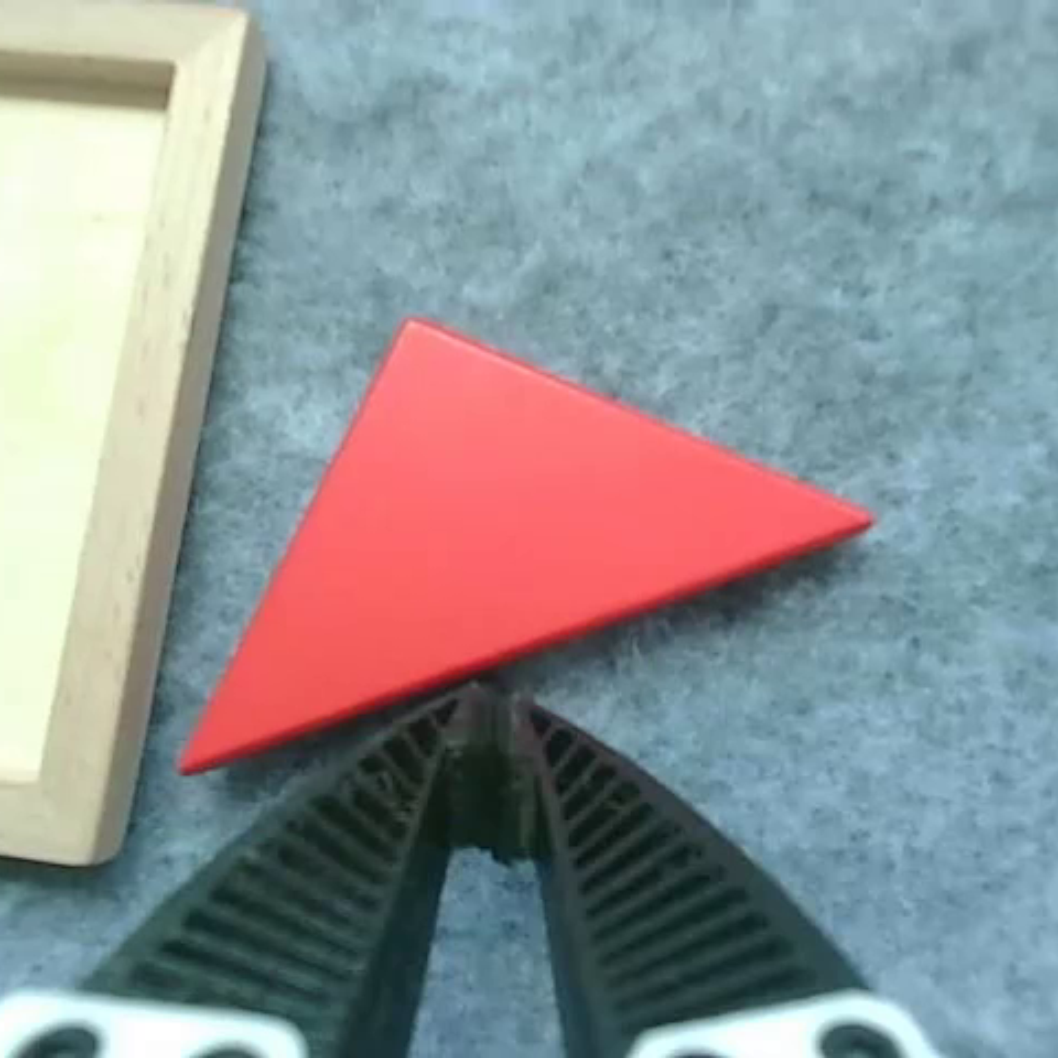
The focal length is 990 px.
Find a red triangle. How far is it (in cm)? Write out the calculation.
Pixel: (501, 512)
Edges: (410, 322), (528, 650)
Apparent size = √((528 − 410)² + (650 − 322)²) = 349 px
True size ≈ 4.6 cm
Distance = focal length × true size ÷ apparent size = 990 × 4.6 ÷ 349 = 13.0 cm
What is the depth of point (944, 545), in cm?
13.3
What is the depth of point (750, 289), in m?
0.139
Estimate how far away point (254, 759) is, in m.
0.137
